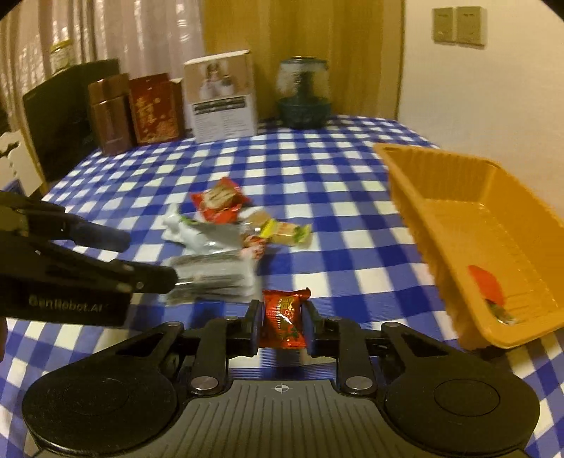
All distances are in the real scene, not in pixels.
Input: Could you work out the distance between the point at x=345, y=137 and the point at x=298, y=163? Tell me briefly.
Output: Around 170 millimetres.
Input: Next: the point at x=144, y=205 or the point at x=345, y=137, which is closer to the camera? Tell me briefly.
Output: Closer: the point at x=144, y=205
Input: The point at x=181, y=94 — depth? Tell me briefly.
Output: It's 506 millimetres away.
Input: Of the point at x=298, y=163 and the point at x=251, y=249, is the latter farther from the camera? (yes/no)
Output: no
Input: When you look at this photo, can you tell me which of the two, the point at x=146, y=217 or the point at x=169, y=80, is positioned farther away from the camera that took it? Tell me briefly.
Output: The point at x=169, y=80 is more distant.
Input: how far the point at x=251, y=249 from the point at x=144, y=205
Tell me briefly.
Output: About 207 millimetres.
